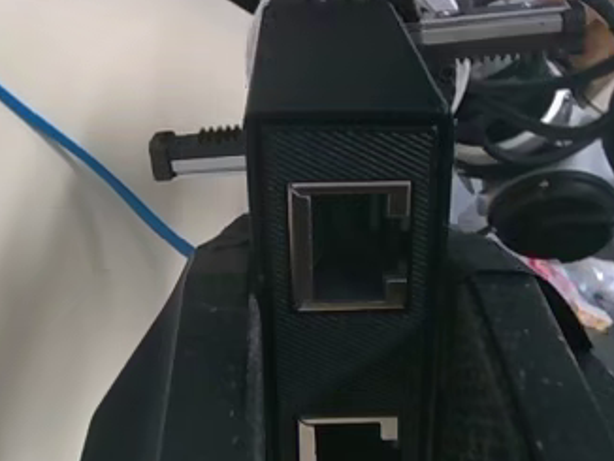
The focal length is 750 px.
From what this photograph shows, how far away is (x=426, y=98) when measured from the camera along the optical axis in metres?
0.076

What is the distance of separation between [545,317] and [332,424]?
2.6 cm

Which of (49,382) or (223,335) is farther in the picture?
(49,382)

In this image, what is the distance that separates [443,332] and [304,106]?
28 mm

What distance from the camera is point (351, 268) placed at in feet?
0.254

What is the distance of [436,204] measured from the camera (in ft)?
0.249

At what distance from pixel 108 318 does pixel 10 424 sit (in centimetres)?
6.0

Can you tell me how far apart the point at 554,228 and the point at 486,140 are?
63 millimetres

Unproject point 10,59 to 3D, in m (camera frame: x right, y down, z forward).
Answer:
(-0.144, -0.083, 0.350)

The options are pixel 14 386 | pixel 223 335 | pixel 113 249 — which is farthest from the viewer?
pixel 113 249

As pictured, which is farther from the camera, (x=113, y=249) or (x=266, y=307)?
(x=113, y=249)

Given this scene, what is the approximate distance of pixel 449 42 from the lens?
0.190 m

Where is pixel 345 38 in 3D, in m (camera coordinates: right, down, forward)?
(0.005, -0.025, 0.094)

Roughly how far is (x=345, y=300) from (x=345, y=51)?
31 millimetres

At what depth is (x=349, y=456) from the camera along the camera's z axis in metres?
0.085

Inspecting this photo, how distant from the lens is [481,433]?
6.9 cm

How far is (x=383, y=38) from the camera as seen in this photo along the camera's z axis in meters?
0.094

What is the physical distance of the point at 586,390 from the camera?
0.064 meters

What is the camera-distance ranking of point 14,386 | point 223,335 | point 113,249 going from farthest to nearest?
point 113,249
point 14,386
point 223,335

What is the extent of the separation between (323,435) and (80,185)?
0.256 metres

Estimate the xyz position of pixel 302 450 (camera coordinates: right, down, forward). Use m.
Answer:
(-0.001, 0.024, 0.084)

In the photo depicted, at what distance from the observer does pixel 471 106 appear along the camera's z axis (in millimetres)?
268

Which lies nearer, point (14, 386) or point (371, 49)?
point (371, 49)
